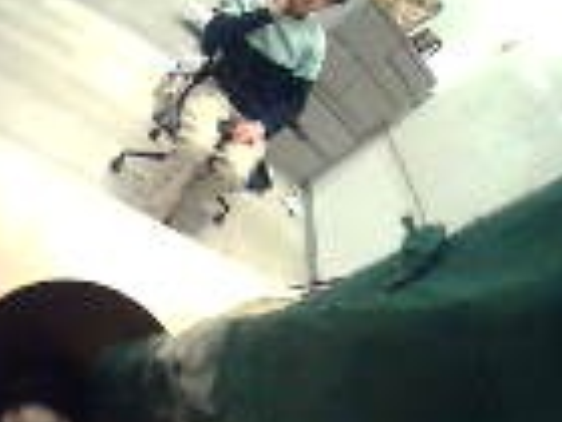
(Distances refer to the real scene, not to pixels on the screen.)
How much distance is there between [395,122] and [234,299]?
7.208 ft

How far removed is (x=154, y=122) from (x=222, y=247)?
907mm

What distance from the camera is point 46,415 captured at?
112 mm

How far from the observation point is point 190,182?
1.110m

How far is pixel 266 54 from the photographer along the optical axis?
4.096 ft

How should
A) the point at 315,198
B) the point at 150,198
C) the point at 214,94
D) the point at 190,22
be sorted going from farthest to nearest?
the point at 190,22 > the point at 315,198 > the point at 214,94 > the point at 150,198

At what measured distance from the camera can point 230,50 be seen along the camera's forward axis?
47.12 inches

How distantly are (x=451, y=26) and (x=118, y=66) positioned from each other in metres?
2.688

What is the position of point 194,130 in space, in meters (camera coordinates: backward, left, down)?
(-1.084, 0.312, -0.304)

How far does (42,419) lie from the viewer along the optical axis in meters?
0.109

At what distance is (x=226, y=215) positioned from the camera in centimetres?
173.8

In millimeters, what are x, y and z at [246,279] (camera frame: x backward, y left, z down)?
(-582, 67, 135)

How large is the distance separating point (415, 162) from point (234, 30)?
1.377 meters

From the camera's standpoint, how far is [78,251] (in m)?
0.356

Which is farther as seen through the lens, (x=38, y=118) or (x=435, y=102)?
(x=435, y=102)

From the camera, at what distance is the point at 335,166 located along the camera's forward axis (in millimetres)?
2581

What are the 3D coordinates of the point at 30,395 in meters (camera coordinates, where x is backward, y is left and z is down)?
(-0.114, 0.143, 0.098)

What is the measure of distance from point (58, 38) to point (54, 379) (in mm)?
2234

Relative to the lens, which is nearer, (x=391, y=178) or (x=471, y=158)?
(x=471, y=158)

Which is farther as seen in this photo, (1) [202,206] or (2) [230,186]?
(1) [202,206]

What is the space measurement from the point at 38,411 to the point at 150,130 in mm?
1838

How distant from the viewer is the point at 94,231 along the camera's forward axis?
0.391 metres

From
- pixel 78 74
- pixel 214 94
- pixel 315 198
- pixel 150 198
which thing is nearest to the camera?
pixel 150 198
